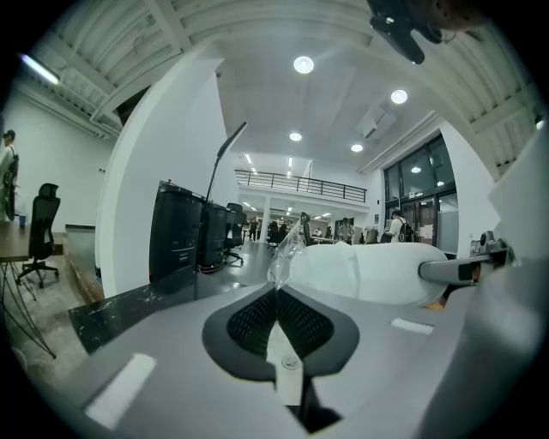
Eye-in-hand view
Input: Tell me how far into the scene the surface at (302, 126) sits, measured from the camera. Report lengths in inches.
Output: 192.4 inches
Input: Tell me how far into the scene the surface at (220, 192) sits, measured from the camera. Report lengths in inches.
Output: 114.7 inches
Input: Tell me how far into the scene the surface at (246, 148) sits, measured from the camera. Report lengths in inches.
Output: 272.4 inches
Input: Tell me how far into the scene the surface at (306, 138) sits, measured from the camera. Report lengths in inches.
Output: 215.5 inches
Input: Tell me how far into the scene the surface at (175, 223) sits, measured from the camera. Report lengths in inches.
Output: 37.0 inches
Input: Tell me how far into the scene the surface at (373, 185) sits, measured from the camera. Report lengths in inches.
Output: 213.2 inches
